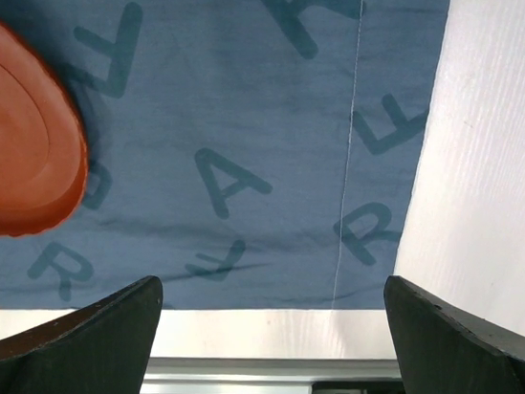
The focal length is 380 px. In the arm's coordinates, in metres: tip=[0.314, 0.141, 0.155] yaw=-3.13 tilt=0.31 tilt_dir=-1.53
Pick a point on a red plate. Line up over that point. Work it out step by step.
Red plate: pixel (31, 151)
Where the gripper would land: (276, 154)
Offset right in the picture ≈ -0.171 m
Offset up in the picture ≈ 0.002 m
Picture right, in the arm's axes = (cos(yaw), sin(yaw)) = (cos(-3.13), sin(-3.13)) = (-1.000, -0.012)
Picture up, in the arm's axes = (-sin(yaw), cos(yaw)) = (0.012, -1.000)
Move = offset right × picture right + offset up × picture up = -0.171 × (-1.000, -0.012) + 0.002 × (0.012, -1.000) = (0.171, 0.000) m
New position = tip + move = (0.314, 0.141) + (0.171, 0.000) = (0.485, 0.141) m
Distance to move = √(0.171² + 0.000²) = 0.171 m
Lined up before moving (within 0.02 m)? 0.171 ≥ 0.02, so no
